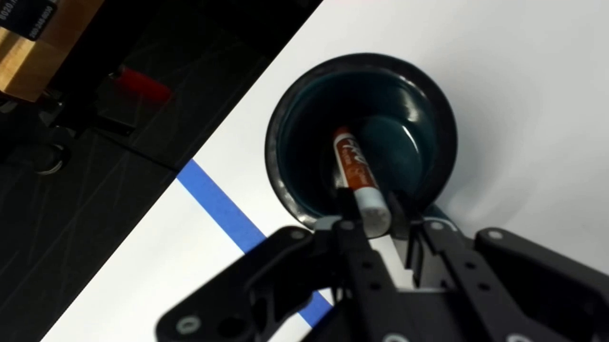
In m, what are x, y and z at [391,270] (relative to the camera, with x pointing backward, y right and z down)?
(-0.262, 0.064, 0.073)

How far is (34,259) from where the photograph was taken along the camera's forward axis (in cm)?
146.6

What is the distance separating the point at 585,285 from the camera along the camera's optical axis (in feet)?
0.312

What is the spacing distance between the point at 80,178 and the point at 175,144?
0.486 m

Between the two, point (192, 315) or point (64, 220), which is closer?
point (192, 315)

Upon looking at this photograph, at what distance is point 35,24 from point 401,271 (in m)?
0.363

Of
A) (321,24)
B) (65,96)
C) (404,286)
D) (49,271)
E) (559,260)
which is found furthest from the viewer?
(49,271)

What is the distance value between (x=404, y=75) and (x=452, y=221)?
0.124 meters

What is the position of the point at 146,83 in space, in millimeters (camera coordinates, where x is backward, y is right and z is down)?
(-456, -209, -117)

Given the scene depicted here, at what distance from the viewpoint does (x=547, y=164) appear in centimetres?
24.3

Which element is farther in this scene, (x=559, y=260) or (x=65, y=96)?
(x=65, y=96)

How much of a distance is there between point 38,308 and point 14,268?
0.220 m

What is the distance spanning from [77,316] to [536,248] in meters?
0.386

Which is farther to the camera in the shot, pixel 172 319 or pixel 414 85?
pixel 414 85

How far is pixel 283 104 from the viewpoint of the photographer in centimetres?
20.0

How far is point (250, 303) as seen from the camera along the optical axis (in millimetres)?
92

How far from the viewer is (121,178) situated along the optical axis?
139.8 cm

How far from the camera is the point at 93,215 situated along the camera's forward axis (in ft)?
4.634

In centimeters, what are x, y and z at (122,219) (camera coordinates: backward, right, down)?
(-137.4, -72.2, 18.4)

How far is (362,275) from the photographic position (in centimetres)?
9.3

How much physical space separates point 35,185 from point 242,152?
1.647 metres

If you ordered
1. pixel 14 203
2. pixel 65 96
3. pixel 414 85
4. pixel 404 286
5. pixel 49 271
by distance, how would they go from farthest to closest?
pixel 14 203 > pixel 49 271 > pixel 65 96 > pixel 404 286 > pixel 414 85

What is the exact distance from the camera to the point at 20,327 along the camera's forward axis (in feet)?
4.738
